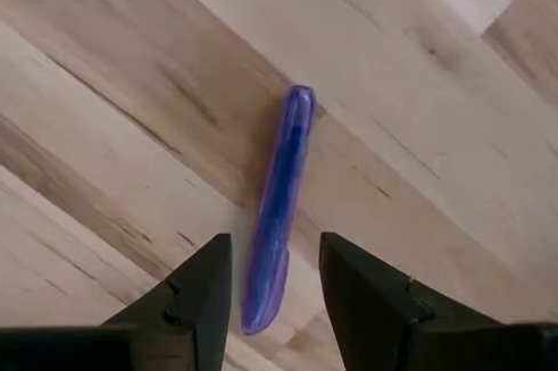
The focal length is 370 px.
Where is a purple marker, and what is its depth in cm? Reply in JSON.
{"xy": [280, 207], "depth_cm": 12.4}
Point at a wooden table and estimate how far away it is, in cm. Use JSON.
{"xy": [44, 150], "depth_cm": 13.2}
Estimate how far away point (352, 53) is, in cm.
11.3
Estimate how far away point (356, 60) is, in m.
0.113
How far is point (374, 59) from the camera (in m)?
0.113
